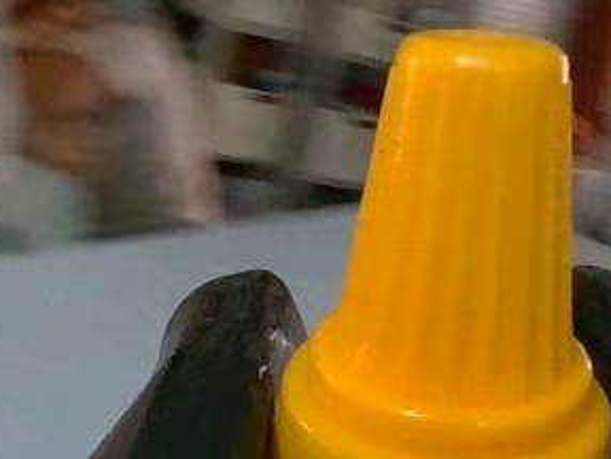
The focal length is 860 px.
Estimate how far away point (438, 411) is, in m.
0.063
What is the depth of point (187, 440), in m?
0.062
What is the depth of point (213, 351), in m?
0.074
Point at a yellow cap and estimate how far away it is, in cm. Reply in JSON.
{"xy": [442, 419], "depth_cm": 6.2}
